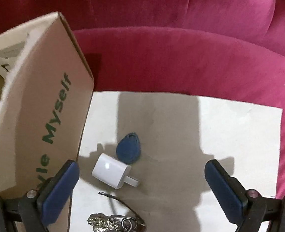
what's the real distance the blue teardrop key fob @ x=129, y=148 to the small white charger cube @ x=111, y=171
3.4 cm.
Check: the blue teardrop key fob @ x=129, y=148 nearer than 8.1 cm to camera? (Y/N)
N.
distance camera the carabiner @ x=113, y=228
13.3 cm.
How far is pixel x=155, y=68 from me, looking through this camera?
20.7 cm.
